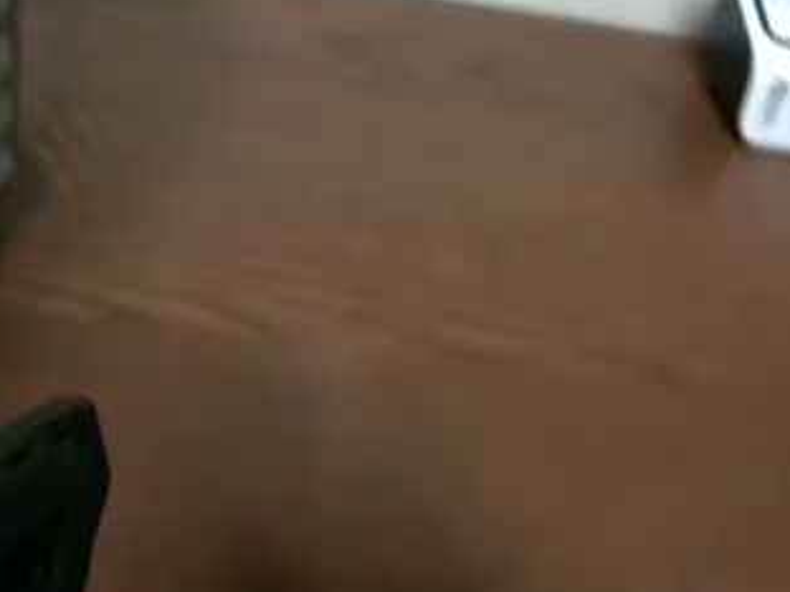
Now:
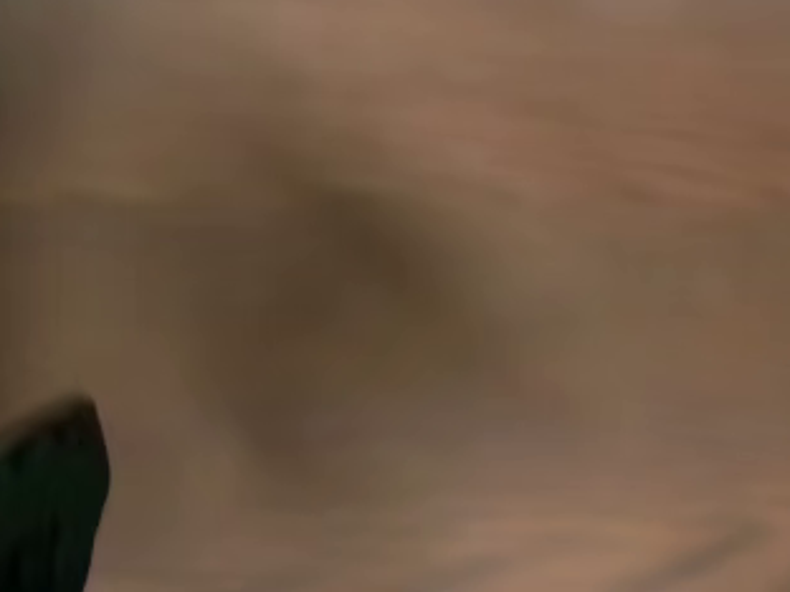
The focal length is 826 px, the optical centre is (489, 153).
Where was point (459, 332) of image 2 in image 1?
[624, 553]
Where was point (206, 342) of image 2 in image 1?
[248, 521]
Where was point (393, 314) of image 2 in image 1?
[526, 515]
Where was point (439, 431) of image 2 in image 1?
out of view
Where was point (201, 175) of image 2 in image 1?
[277, 309]
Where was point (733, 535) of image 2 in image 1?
out of view
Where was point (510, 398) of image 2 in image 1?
out of view
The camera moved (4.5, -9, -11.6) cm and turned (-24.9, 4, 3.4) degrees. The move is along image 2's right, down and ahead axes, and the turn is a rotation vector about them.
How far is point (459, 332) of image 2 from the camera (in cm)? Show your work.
In image 1: (624, 553)
Lens distortion: small
Corrected for the turn = (624, 553) rotated by (24.9, -4, -3.4) degrees = (565, 159)
Shift in y = 159 - 332 = -173 px
Pixels from centre = 159 - 153 = 6 px
Depth = (focal length * move down - pixels from centre * move ahead) / shift = (826 * (-9) - 6 * (-11.6)) / (-173) = (-7434 - (-69.6)) / (-173) = -7364.4 / (-173) = 42.6 cm
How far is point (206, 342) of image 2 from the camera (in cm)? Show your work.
In image 1: (248, 521)
Lens distortion: small
Corrected for the turn = (248, 521) rotated by (24.9, -4, -3.4) degrees = (219, 158)
Shift in y = 158 - 342 = -184 px
Pixels from centre = 158 - 153 = 5 px
Depth = (focal length * move down - pixels from centre * move ahead) / shift = (826 * (-9) - 5 * (-11.6)) / (-184) = (-7434 - (-58)) / (-184) = -7376 / (-184) = 40.1 cm
